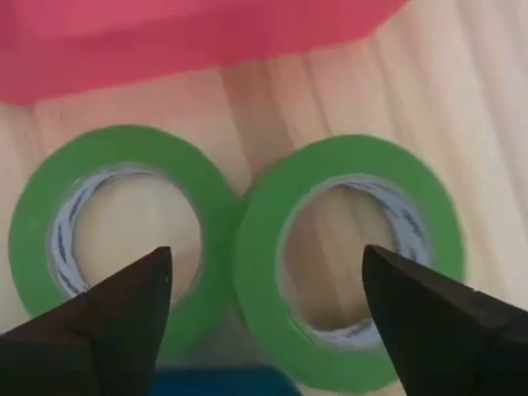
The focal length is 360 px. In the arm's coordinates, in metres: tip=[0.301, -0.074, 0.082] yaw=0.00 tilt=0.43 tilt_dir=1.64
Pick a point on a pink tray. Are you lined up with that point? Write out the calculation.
Pink tray: at (15, 51)
Going straight down, the gripper lands at: (264, 250)
Error right in the picture ≈ -0.108 m
Error up in the picture ≈ 0.087 m
Picture right, in the arm's axes = (cos(yaw), sin(yaw)) = (cos(0.00), sin(0.00)) = (1.000, 0.000)
Picture up, in the arm's axes = (-sin(yaw), cos(yaw)) = (0.000, 1.000)
Move = error right × picture right + error up × picture up = -0.108 × (1.000, 0.000) + 0.087 × (0.000, 1.000) = (-0.108, 0.087) m
Goal = tip + move = (0.301, -0.074) + (-0.108, 0.087) = (0.193, 0.013) m
Length of the move = √((-0.108)² + 0.087²) = 0.139 m
Lined up (within 0.02 m)? 0.139 ≥ 0.02, so no
